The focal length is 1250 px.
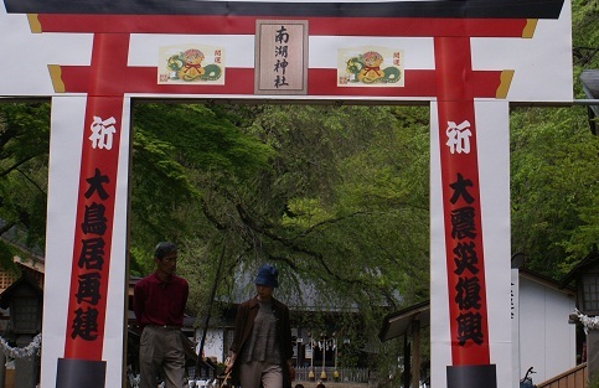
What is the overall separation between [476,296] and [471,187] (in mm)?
948

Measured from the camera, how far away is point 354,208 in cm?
2521

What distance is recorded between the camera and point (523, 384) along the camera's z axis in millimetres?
18998

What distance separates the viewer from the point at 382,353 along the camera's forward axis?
92.9 feet

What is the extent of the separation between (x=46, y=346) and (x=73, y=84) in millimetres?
2305

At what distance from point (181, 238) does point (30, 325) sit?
6.66 metres

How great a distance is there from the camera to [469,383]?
10.6m

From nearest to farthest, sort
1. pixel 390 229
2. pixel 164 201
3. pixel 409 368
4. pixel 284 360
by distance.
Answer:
1. pixel 284 360
2. pixel 409 368
3. pixel 164 201
4. pixel 390 229

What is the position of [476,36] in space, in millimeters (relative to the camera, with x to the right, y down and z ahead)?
(1590, -1410, 11104)

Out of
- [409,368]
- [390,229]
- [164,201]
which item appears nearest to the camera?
[409,368]

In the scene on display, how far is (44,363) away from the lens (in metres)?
10.8

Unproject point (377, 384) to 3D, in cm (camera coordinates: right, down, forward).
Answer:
(217, 527, 3484)

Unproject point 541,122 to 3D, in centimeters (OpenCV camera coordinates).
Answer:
(490, -145, 2514)

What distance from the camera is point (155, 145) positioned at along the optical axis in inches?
729

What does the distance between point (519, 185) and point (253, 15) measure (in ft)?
49.6

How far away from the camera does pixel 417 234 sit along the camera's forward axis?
25.7m

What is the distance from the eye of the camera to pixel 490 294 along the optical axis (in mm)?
10751

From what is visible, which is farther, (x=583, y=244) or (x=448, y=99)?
(x=583, y=244)

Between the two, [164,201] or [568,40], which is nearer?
[568,40]

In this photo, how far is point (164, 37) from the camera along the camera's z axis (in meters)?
11.2

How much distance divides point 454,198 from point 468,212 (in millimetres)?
167

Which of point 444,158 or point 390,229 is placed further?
point 390,229

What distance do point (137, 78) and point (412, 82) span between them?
247 centimetres
